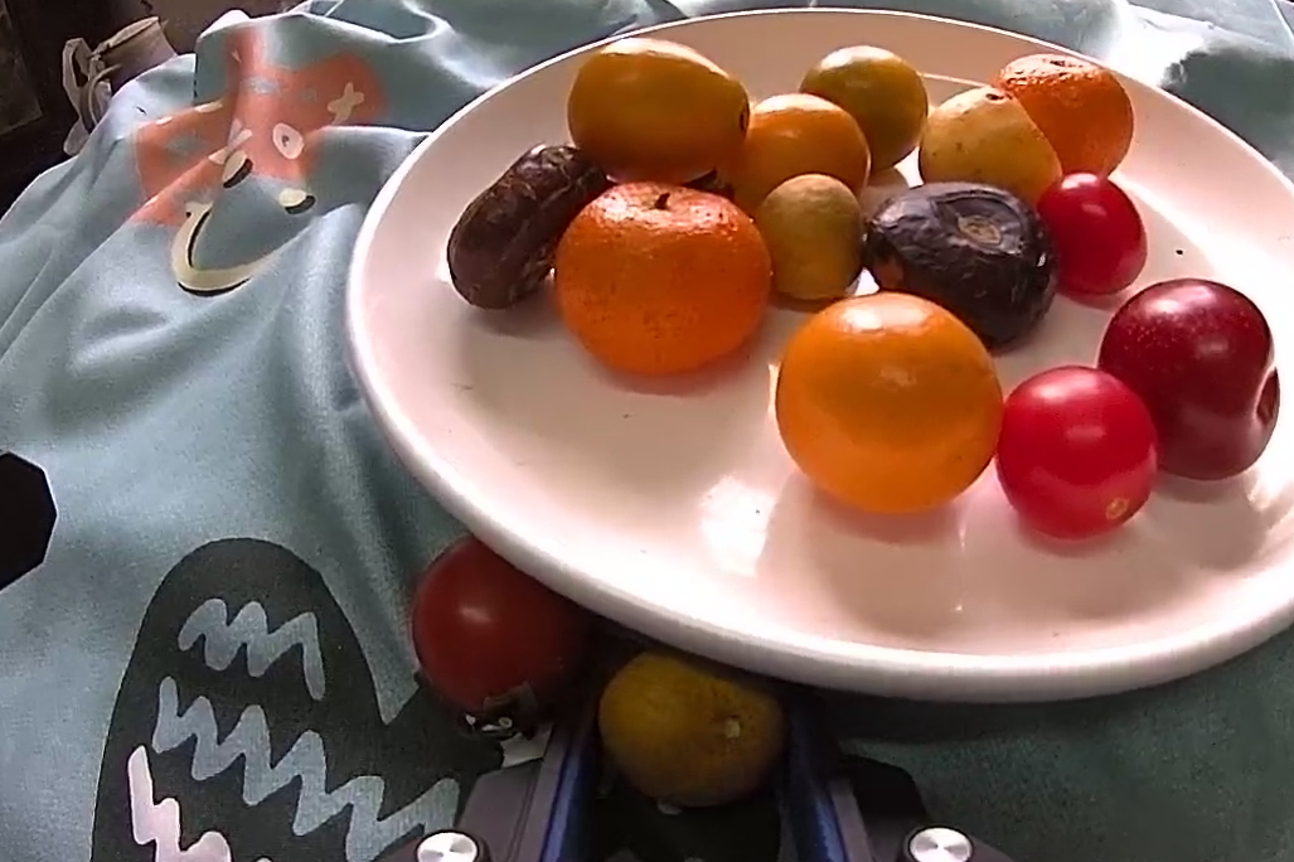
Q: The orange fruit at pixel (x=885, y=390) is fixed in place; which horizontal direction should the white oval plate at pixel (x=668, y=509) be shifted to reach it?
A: right
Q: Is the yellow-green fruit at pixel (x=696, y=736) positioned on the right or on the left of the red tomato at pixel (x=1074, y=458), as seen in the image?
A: left
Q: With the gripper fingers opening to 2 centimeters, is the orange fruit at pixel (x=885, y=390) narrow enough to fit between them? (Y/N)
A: N
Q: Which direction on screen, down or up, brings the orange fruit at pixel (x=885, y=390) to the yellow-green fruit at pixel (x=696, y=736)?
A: down
